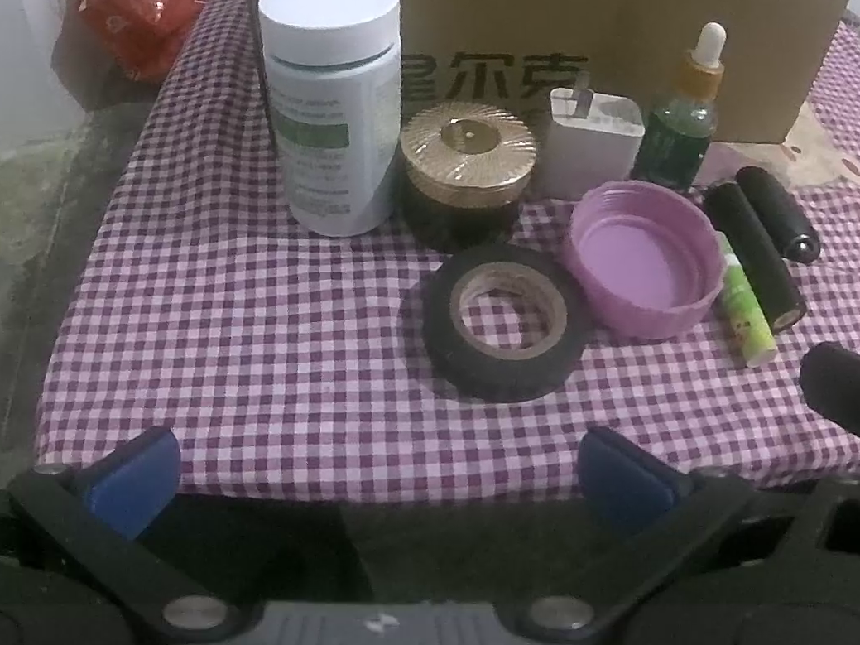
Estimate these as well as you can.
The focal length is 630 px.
Query: Could you tell me the width of the black tape roll at (x=504, y=375)?
Result: Approx. 6.9 centimetres.
Query: I need to know which of the green tube at (x=738, y=304) and the cylinder at (x=329, y=27) is farther from the camera.
Result: The green tube.
Query: The black tape roll at (x=504, y=375) and the cylinder at (x=329, y=27): distance?
Result: Approx. 14.2 centimetres.
